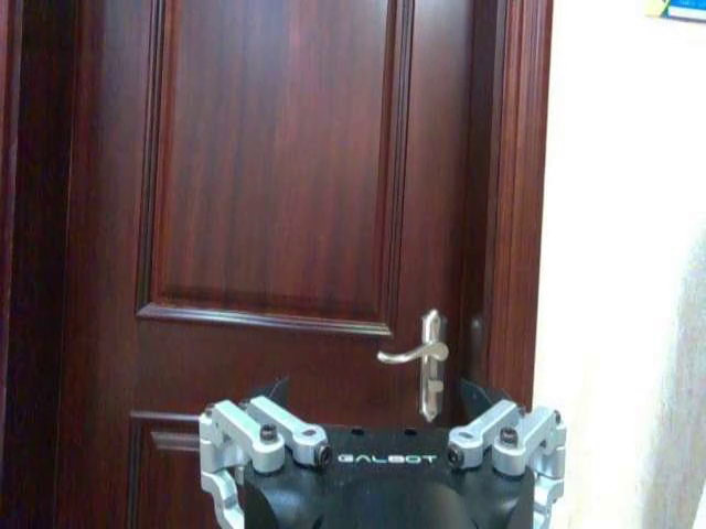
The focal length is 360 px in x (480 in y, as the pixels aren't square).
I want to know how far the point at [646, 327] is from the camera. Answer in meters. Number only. 0.527
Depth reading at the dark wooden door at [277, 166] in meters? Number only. 0.593
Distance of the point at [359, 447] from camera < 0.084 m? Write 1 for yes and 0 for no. 0
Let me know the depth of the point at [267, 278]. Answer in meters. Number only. 0.590
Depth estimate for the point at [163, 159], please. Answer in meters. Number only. 0.580
